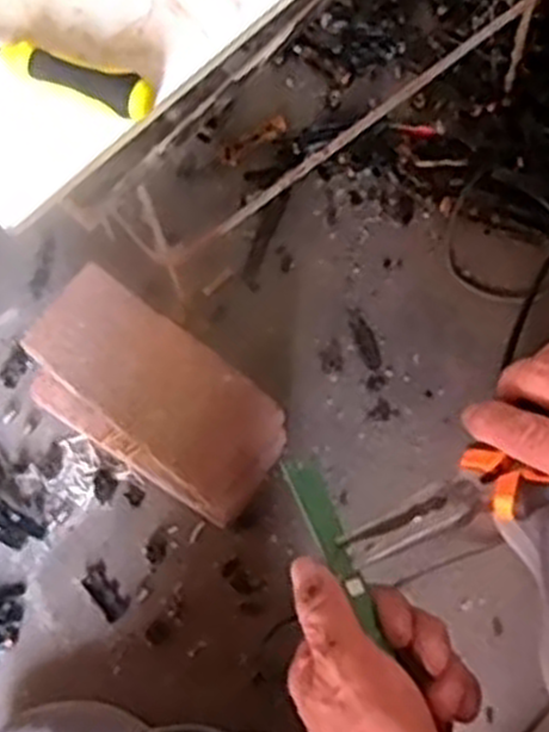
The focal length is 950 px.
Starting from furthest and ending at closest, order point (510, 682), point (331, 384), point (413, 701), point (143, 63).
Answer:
1. point (331, 384)
2. point (510, 682)
3. point (143, 63)
4. point (413, 701)

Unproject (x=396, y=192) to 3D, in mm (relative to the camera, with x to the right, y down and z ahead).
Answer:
(119, -169, 922)

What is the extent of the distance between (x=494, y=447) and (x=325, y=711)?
137 mm

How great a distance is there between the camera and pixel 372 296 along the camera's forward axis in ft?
2.93

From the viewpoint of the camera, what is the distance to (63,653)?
799 millimetres

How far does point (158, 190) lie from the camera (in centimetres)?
94.3

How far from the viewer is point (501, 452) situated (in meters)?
0.42

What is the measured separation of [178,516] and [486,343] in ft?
1.04

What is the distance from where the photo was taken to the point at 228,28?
0.48 metres

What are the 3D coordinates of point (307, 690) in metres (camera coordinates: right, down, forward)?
(0.013, 0.127, 0.376)

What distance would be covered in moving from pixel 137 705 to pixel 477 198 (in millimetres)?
547

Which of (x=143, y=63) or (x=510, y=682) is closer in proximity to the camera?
(x=143, y=63)

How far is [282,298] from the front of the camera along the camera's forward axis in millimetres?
901

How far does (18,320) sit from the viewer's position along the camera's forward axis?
912mm

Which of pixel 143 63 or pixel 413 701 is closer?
pixel 413 701

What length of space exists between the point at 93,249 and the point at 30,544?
28.3 centimetres

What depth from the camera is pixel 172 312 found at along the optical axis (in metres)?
0.90

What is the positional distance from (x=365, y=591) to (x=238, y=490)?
38.7cm

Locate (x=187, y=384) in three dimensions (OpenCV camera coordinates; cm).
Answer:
(-7.2, 1.5, 78.3)

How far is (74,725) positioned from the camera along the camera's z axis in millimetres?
743

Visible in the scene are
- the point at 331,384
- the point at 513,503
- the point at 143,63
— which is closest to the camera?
the point at 513,503

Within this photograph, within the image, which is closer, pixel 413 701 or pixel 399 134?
pixel 413 701

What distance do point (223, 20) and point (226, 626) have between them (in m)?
0.51
